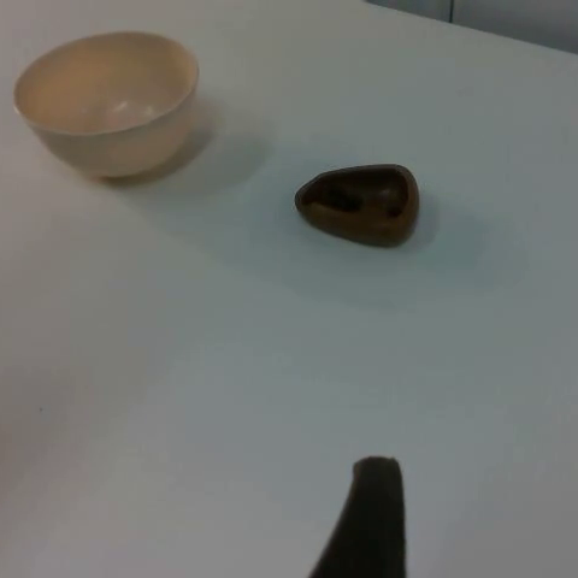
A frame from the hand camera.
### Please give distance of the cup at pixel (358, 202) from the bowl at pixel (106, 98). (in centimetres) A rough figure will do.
Roughly 26 cm.

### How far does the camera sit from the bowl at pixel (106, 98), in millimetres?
Roughly 651 mm.

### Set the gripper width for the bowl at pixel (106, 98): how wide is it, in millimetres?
Roughly 138 mm.

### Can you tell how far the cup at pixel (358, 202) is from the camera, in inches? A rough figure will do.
Roughly 22 in.

